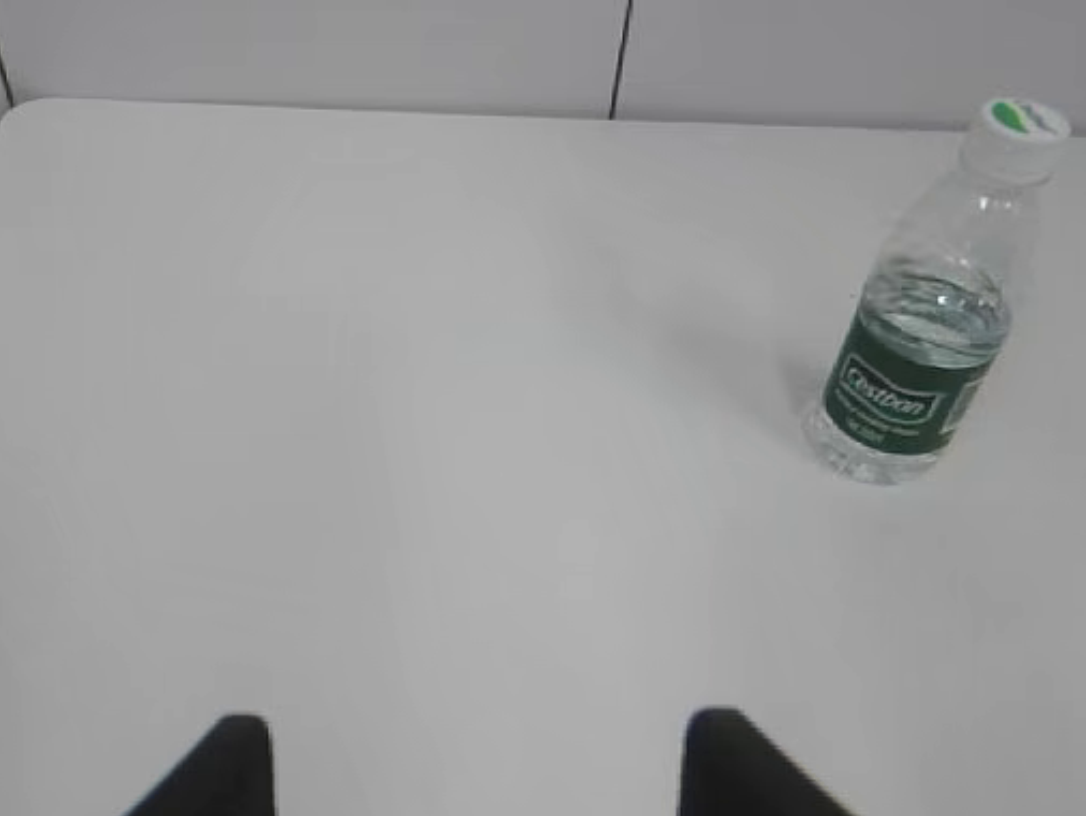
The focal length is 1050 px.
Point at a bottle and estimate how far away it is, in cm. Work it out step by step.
Position in the image: (934, 316)
Opposite edges: (852, 477), (1038, 104)
Size in the image = √((1038 - 852)² + (477 - 104)²) = 417 px
Actual size ≈ 17.2 cm
Distance = focal length · actual size / size in the image = 1050 · 17.2 / 417 = 43.3 cm
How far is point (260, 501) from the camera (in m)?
0.467
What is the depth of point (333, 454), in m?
0.488
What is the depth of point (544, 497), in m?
0.479
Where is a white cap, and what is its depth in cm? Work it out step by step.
Position in the image: (1016, 140)
Opposite edges: (998, 179), (1032, 102)
Size in the image = √((1032 - 998)² + (179 - 102)²) = 84 px
Actual size ≈ 3.4 cm
Distance = focal length · actual size / size in the image = 1050 · 3.4 / 84 = 42.5 cm
